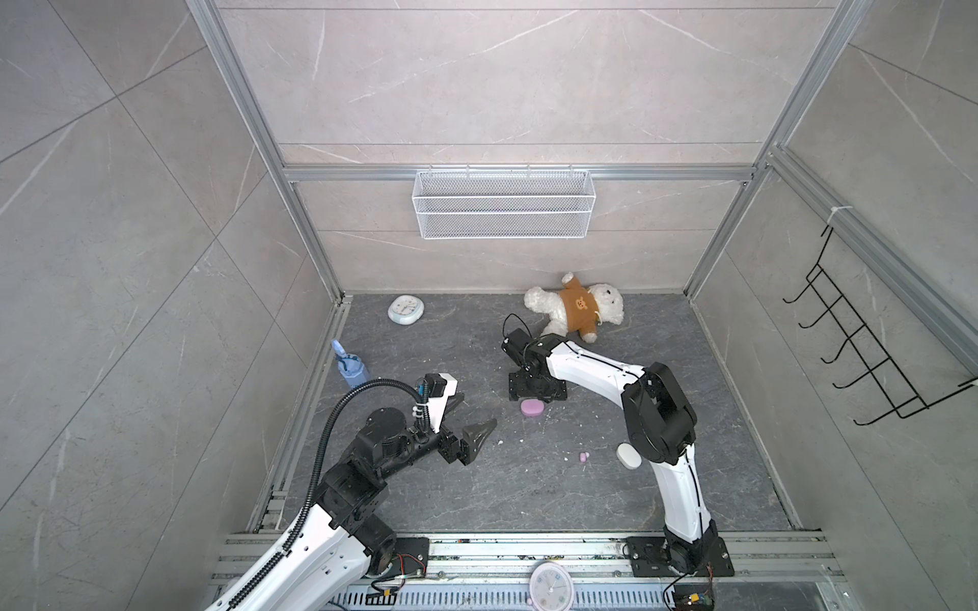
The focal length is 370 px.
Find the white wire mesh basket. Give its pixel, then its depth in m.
(443, 195), 0.939 m
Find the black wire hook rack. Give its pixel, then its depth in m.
(905, 400), 0.593 m
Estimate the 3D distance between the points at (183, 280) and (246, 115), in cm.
40.7
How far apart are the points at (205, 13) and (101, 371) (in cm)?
66.2
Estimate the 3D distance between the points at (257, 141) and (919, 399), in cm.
134.6
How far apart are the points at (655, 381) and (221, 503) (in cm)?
88.5
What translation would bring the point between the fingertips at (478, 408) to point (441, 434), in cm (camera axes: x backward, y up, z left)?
9.2, -2.1, 5.4
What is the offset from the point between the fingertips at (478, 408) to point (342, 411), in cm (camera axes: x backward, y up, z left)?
20.0, 4.0, 17.0
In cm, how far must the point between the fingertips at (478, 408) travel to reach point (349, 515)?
27.3
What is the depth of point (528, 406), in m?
0.945
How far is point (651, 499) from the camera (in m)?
0.825
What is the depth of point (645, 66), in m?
0.779
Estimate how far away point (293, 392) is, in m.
1.041
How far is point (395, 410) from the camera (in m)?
0.552
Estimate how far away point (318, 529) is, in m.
0.486
